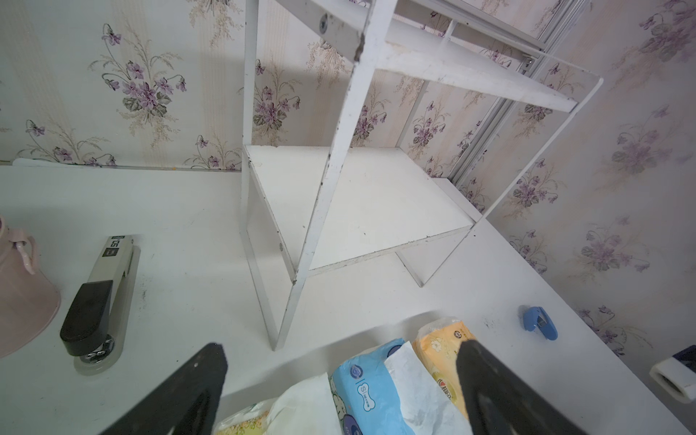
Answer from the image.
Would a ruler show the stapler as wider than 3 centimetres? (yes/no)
yes
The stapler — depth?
Roughly 23.1 centimetres from the viewpoint.
